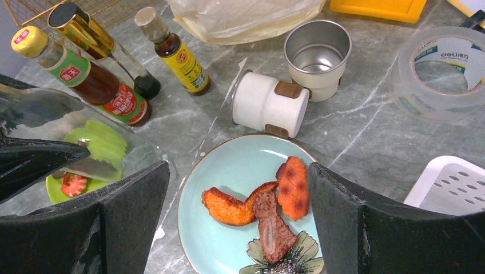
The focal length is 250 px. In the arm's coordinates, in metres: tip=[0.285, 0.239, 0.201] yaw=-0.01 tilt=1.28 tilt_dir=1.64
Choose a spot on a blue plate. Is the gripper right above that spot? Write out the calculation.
Blue plate: pixel (239, 165)
Where the gripper would land: (279, 203)
Gap right in the picture ≈ -0.054 m
Gap up in the picture ≈ 0.053 m
Picture right, in the arm's axes = (cos(yaw), sin(yaw)) = (cos(-0.01), sin(-0.01)) = (1.000, -0.010)
Picture up, in the arm's axes = (-sin(yaw), cos(yaw)) = (0.010, 1.000)
Move = gap right × picture right + gap up × picture up = -0.054 × (1.000, -0.010) + 0.053 × (0.010, 1.000) = (-0.053, 0.054) m
New position = tip + move = (0.285, 0.239) + (-0.053, 0.054) = (0.232, 0.293) m
Length of the move = √((-0.053)² + 0.054²) = 0.076 m
Lined up (within 0.02 m)? 0.076 ≥ 0.02, so no
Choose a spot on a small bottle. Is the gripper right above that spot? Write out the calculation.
Small bottle: pixel (172, 51)
Where the gripper would land: (279, 203)
Gap right in the picture ≈ -0.115 m
Gap up in the picture ≈ 0.182 m
Picture right, in the arm's axes = (cos(yaw), sin(yaw)) = (cos(-0.01), sin(-0.01)) = (1.000, -0.010)
Picture up, in the arm's axes = (-sin(yaw), cos(yaw)) = (0.010, 1.000)
Move = gap right × picture right + gap up × picture up = -0.115 × (1.000, -0.010) + 0.182 × (0.010, 1.000) = (-0.113, 0.183) m
New position = tip + move = (0.285, 0.239) + (-0.113, 0.183) = (0.172, 0.422) m
Length of the move = √((-0.113)² + 0.183²) = 0.215 m
Lined up (within 0.02 m)? 0.215 ≥ 0.02, so no
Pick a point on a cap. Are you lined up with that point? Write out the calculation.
Cap: pixel (31, 38)
Where the gripper would land: (279, 203)
Gap right in the picture ≈ -0.220 m
Gap up in the picture ≈ 0.148 m
Picture right, in the arm's axes = (cos(yaw), sin(yaw)) = (cos(-0.01), sin(-0.01)) = (1.000, -0.010)
Picture up, in the arm's axes = (-sin(yaw), cos(yaw)) = (0.010, 1.000)
Move = gap right × picture right + gap up × picture up = -0.220 × (1.000, -0.010) + 0.148 × (0.010, 1.000) = (-0.219, 0.150) m
New position = tip + move = (0.285, 0.239) + (-0.219, 0.150) = (0.066, 0.389) m
Length of the move = √((-0.219)² + 0.150²) = 0.265 m
Lined up (within 0.02 m)? 0.265 ≥ 0.02, so no
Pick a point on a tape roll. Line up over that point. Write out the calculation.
Tape roll: pixel (452, 45)
Where the gripper would land: (279, 203)
Gap right in the picture ≈ 0.224 m
Gap up in the picture ≈ 0.180 m
Picture right, in the arm's axes = (cos(yaw), sin(yaw)) = (cos(-0.01), sin(-0.01)) = (1.000, -0.010)
Picture up, in the arm's axes = (-sin(yaw), cos(yaw)) = (0.010, 1.000)
Move = gap right × picture right + gap up × picture up = 0.224 × (1.000, -0.010) + 0.180 × (0.010, 1.000) = (0.226, 0.178) m
New position = tip + move = (0.285, 0.239) + (0.226, 0.178) = (0.511, 0.417) m
Length of the move = √(0.226² + 0.178²) = 0.288 m
Lined up before moving (within 0.02 m)? 0.288 ≥ 0.02, so no
